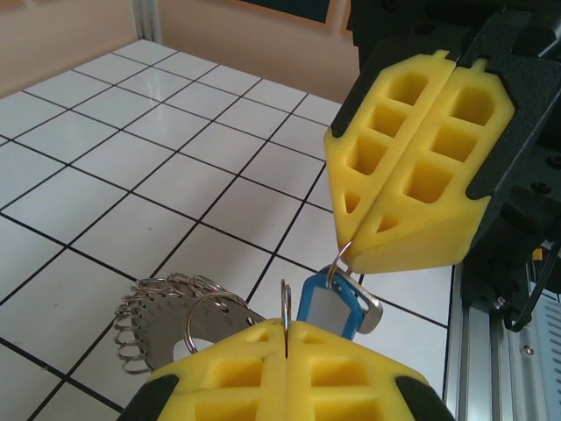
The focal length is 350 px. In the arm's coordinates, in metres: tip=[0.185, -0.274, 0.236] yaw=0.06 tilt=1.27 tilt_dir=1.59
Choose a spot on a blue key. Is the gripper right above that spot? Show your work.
Blue key: pixel (326, 309)
Where the gripper would land: below the image
Error right in the image ≈ 0.016 m
Error up in the image ≈ 0.017 m
Image right, in the arm's axes = (cos(yaw), sin(yaw)) = (cos(0.06), sin(0.06)) = (0.998, 0.060)
Image up, in the arm's axes = (-sin(yaw), cos(yaw)) = (-0.060, 0.998)
Move = error right · image right + error up · image up = 0.016 · (0.998, 0.060) + 0.017 · (-0.060, 0.998) = (0.015, 0.018) m
Goal = tip + move = (0.185, -0.274) + (0.015, 0.018) = (0.200, -0.256) m
Length of the move = √(0.015² + 0.018²) = 0.023 m
Lined up (within 0.02 m)? 0.023 ≥ 0.02, so no
